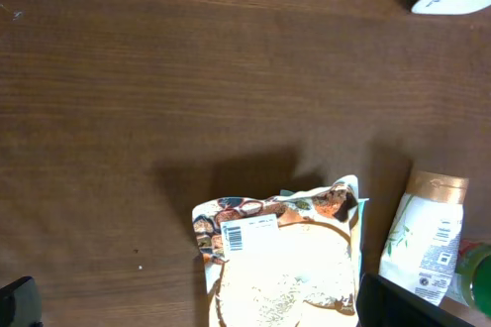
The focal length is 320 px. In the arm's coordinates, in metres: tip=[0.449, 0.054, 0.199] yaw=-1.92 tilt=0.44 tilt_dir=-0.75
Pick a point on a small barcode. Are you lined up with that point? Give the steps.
Small barcode: at (234, 232)
Going straight down, the gripper lands at: (159, 202)
Offset right in the image: about 0.062 m
Offset up in the image: about -0.022 m
Image right, in the arm's axes = (cos(yaw), sin(yaw)) = (cos(-1.92), sin(-1.92)) = (-0.342, -0.940)
Image up, in the arm's axes = (-sin(yaw), cos(yaw)) = (0.940, -0.342)
Move = offset right * image right + offset up * image up = 0.062 * (-0.342, -0.940) + (-0.022) * (0.940, -0.342) = (-0.042, -0.051) m
Target = tip + move = (0.449, 0.054) + (-0.042, -0.051) = (0.407, 0.003) m
Length of the move = sqrt((-0.042)^2 + (-0.051)^2) = 0.066 m
Lined up (within 0.02 m)? 0.066 >= 0.02, so no
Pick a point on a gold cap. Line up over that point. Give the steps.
Gold cap: at (442, 188)
Going straight down, the gripper lands at: (159, 202)
Offset right in the image: about 0.265 m
Offset up in the image: about 0.015 m
Image right, in the arm's axes = (cos(yaw), sin(yaw)) = (cos(-1.92), sin(-1.92)) = (-0.342, -0.940)
Image up, in the arm's axes = (-sin(yaw), cos(yaw)) = (0.940, -0.342)
Move = offset right * image right + offset up * image up = 0.265 * (-0.342, -0.940) + 0.015 * (0.940, -0.342) = (-0.077, -0.254) m
Target = tip + move = (0.449, 0.054) + (-0.077, -0.254) = (0.372, -0.200) m
Length of the move = sqrt((-0.077)^2 + (-0.254)^2) = 0.265 m
Lined up to begin with (within 0.02 m)? 0.265 >= 0.02, so no
